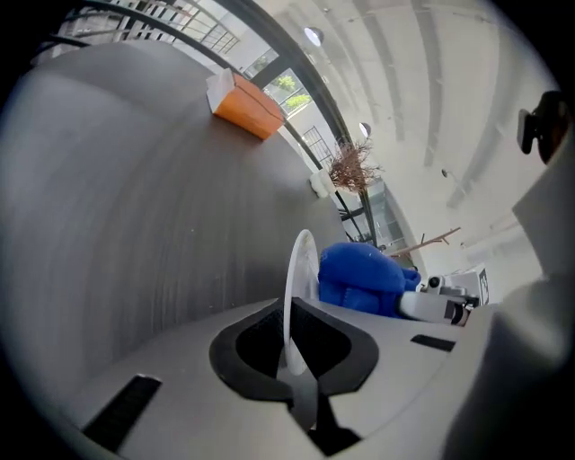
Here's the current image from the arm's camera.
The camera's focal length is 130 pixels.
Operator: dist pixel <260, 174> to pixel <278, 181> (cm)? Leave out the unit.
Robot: 6.0
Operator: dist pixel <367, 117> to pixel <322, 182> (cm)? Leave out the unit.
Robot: 666.9
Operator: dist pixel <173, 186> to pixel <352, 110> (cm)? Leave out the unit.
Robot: 773.9
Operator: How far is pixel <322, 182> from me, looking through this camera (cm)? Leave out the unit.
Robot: 49.9
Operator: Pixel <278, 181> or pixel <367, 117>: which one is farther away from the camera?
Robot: pixel <367, 117>
